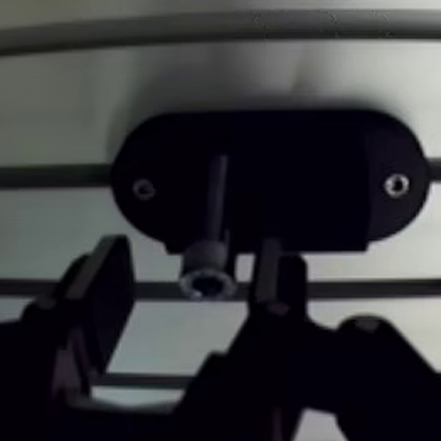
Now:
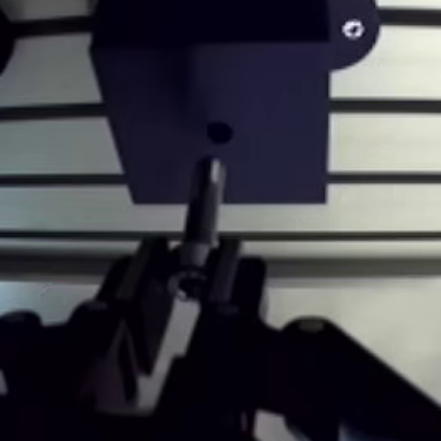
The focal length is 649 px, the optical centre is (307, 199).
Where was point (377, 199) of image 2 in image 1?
out of view
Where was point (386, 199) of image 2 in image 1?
out of view
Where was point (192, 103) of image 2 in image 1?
out of view
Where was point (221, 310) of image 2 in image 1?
on the gripper
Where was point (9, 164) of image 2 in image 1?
hidden
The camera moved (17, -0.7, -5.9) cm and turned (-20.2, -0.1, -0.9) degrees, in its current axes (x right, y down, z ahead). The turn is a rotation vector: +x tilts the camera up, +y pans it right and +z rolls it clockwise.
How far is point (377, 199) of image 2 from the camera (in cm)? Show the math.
Same point in image 1: out of view, so can't triangulate
Estimated depth ≈ 35.0 cm
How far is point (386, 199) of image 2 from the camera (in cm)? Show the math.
Same point in image 1: out of view, so can't triangulate
Estimated depth ≈ 35.0 cm
